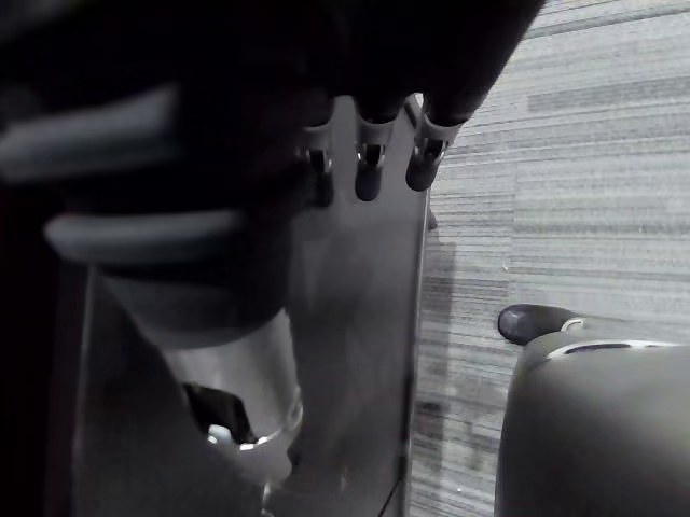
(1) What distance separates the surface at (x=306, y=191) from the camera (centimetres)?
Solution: 7 cm
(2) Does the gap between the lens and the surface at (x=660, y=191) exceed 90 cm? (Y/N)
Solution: N
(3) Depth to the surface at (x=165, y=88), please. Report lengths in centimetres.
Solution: 4 cm
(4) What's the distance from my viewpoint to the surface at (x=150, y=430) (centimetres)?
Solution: 12 cm
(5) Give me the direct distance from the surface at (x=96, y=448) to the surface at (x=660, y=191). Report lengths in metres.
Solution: 0.70 m
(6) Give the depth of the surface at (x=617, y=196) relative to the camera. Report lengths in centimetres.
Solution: 50 cm
